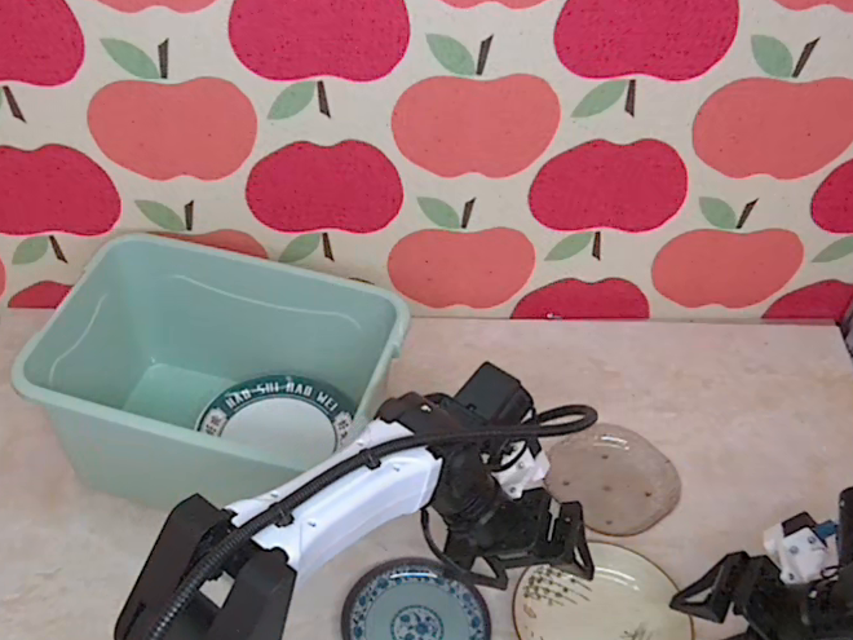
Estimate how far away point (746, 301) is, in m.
1.253
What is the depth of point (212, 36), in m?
0.982
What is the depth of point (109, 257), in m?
1.049
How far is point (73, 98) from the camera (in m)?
1.026
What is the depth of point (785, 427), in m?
1.133
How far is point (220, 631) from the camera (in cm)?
57.7
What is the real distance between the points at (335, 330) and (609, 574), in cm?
39.1
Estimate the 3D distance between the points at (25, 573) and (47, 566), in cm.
2.4
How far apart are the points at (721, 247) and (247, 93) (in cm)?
61.4
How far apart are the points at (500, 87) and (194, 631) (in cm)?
70.9
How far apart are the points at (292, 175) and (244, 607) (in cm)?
66.7
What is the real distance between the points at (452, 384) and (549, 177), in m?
0.271
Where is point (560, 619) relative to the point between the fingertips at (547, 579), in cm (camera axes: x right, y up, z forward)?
2.2, -4.8, 4.4
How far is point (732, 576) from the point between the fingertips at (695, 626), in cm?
9.5
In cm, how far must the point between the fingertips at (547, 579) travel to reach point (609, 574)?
10.4
